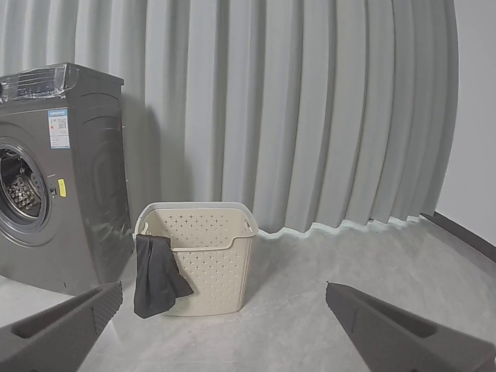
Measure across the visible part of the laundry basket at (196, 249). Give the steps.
Real span ≈ 42.1 cm
Endpoints: (196, 202), (196, 315)
Span in pixels = 315 - 202 = 113 px
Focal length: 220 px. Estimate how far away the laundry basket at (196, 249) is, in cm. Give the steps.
Distance from the camera = focal length · real span / span in pixels = 220 · 42.1 / 113 = 82.0 cm
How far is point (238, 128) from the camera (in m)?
1.093
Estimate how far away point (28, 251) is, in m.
0.649
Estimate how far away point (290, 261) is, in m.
1.035
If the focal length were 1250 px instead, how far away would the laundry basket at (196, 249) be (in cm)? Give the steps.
Distance from the camera = focal length · real span / span in pixels = 1250 · 42.1 / 113 = 465.7 cm
